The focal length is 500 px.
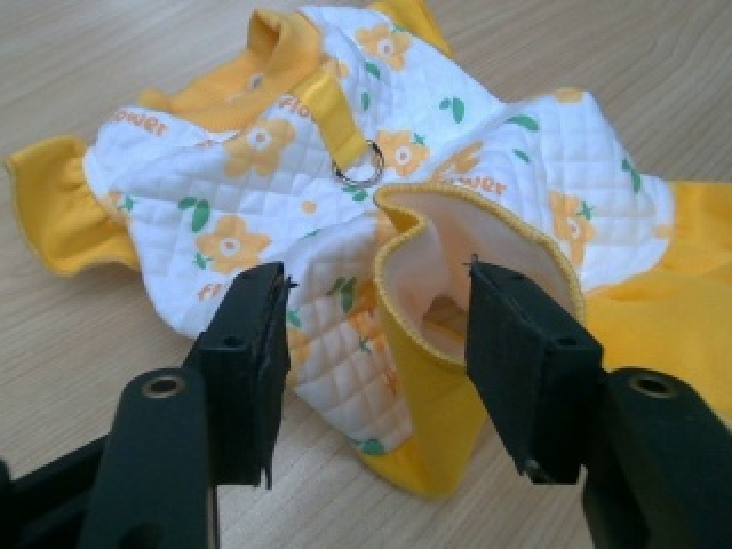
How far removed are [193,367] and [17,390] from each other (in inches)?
5.87

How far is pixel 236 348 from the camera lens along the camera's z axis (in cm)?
7.4

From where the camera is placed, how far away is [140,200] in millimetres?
185

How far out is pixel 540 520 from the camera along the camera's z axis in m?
0.17

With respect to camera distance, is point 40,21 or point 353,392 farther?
point 40,21

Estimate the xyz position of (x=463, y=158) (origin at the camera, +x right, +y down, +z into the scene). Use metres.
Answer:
(0.038, -0.045, 0.198)

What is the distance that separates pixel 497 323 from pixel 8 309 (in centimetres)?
19.9

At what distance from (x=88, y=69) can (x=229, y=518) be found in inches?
10.15

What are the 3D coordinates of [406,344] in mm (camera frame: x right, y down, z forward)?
(9, 16, 114)

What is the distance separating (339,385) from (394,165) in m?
0.12

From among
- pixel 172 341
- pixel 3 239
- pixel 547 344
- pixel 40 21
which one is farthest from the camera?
pixel 40 21

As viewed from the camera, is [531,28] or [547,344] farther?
[531,28]

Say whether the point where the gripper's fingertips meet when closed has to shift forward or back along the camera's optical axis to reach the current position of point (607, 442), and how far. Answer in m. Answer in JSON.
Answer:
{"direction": "back", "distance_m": 0.043}

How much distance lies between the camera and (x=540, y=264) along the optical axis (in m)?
0.11

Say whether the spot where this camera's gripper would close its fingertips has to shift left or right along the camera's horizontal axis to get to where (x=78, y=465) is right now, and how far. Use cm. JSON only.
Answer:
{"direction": "left", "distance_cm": 3.9}

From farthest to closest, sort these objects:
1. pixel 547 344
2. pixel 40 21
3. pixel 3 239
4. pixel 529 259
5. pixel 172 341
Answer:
pixel 40 21, pixel 3 239, pixel 172 341, pixel 529 259, pixel 547 344

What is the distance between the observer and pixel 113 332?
0.625ft

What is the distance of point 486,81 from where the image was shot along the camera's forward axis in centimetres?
28.1

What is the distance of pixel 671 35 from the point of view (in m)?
0.31

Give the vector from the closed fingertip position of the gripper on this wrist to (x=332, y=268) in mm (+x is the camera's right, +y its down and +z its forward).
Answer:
(-11, -9, 39)

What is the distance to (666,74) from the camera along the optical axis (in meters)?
0.29

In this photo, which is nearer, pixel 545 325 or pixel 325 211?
pixel 545 325

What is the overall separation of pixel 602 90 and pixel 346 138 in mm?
155

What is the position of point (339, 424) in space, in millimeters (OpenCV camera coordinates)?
(-9, 48, 160)

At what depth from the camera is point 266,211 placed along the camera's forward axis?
0.20 meters

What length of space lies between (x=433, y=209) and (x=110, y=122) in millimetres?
148

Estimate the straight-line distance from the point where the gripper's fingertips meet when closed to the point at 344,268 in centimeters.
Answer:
4.3
